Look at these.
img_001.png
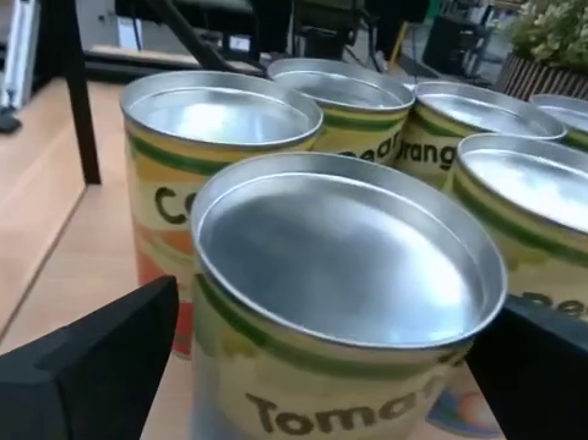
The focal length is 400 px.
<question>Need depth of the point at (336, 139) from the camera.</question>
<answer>0.156 metres.</answer>
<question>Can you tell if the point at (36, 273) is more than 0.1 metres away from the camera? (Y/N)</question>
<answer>Y.</answer>
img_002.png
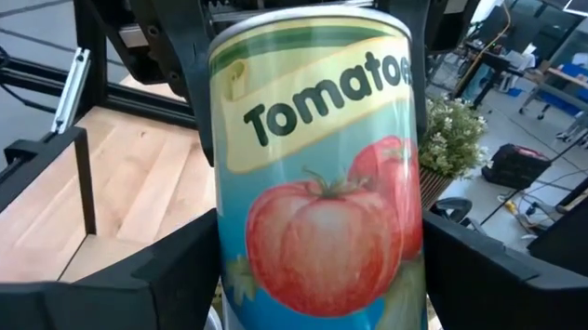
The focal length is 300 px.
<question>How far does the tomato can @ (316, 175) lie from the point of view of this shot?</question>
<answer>0.074 metres.</answer>
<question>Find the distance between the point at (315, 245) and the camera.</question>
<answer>0.073 metres.</answer>
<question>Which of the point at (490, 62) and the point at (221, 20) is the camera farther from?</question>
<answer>The point at (490, 62).</answer>
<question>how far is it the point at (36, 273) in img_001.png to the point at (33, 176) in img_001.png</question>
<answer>0.126 metres.</answer>
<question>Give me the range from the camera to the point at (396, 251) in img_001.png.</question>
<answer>0.093 metres.</answer>
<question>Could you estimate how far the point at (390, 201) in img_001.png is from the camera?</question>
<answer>0.107 metres.</answer>
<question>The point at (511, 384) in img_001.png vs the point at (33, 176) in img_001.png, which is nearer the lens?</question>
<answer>The point at (511, 384) in img_001.png.</answer>
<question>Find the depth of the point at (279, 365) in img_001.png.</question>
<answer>0.069 metres.</answer>
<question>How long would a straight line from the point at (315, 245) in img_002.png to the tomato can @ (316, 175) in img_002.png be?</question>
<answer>0.017 metres.</answer>
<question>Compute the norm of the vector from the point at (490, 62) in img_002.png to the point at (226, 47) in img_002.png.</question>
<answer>4.640 metres.</answer>
